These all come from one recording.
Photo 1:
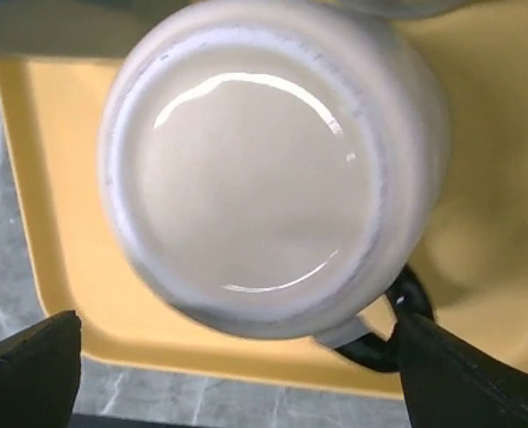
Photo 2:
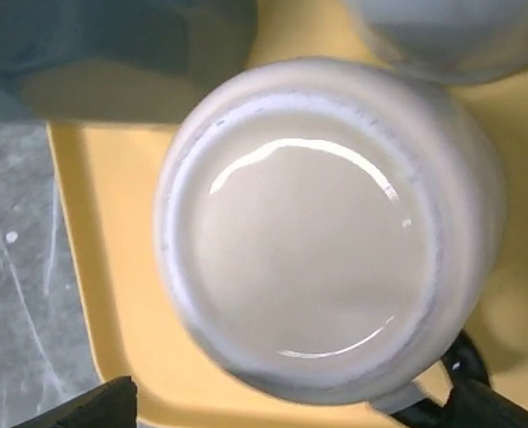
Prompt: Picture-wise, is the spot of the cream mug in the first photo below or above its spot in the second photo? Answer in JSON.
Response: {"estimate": "above"}

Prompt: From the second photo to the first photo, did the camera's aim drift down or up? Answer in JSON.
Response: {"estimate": "down"}

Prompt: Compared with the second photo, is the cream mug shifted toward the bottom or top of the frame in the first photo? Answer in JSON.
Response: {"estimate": "top"}

